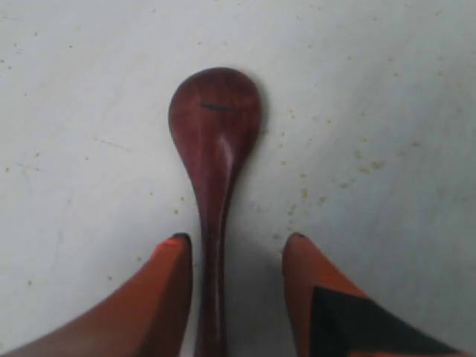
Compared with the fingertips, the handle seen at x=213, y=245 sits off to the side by 1 cm left.
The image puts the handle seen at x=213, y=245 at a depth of 13 cm.
